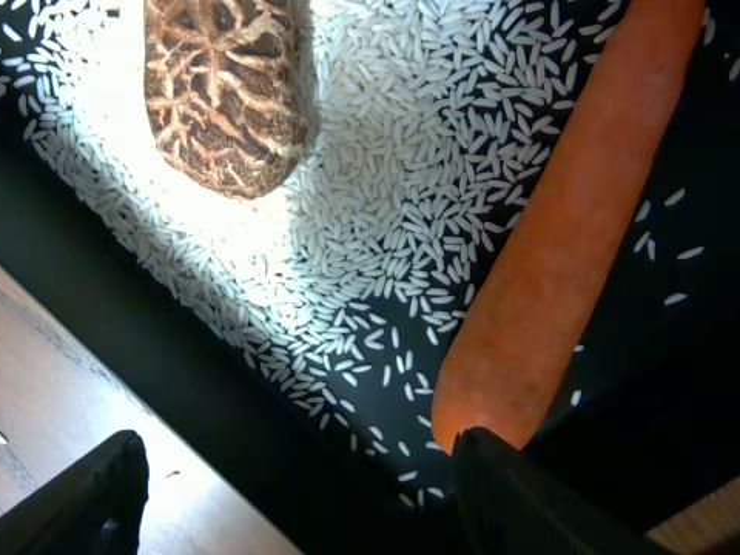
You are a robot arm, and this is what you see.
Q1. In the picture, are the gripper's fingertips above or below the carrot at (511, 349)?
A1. In the picture, the gripper's fingertips are below the carrot at (511, 349).

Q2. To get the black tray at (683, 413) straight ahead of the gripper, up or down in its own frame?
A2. You'd move down.

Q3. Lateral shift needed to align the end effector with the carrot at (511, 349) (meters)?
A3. About 0.056 m to the right, I think.

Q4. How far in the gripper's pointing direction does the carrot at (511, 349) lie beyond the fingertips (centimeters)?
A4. I'd say 4.0 cm.

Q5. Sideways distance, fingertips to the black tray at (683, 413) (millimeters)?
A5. Close to 109 mm to the right.

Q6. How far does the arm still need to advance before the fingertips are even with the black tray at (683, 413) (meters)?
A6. 0.039 m forward.

